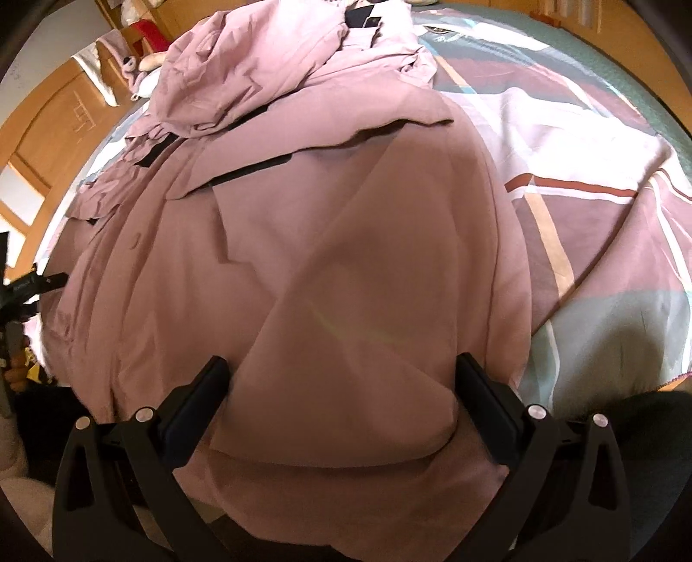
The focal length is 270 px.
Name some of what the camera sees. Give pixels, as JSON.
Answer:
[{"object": "patchwork bedsheet", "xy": [606, 242]}, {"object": "large dusty-pink cloth garment", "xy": [303, 260]}]

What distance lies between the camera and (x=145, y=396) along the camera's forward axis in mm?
111

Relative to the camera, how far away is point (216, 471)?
0.085 meters

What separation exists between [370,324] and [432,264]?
1.37 inches

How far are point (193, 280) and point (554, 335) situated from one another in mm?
193

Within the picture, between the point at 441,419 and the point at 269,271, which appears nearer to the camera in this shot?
the point at 441,419

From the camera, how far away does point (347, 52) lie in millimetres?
199

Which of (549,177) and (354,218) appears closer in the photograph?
(354,218)

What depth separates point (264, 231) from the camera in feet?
0.438

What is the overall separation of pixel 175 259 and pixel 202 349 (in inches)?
2.70

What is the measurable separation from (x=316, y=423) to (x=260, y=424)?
23 mm

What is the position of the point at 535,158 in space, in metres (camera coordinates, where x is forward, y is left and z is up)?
(0.151, -0.151, 0.096)

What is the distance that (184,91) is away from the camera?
168 mm

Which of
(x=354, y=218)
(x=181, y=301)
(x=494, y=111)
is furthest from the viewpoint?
(x=494, y=111)

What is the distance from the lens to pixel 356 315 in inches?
3.79

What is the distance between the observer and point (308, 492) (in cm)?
7.9

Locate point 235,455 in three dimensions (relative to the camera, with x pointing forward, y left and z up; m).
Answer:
(0.087, 0.044, -0.071)

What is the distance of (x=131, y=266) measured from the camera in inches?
6.35
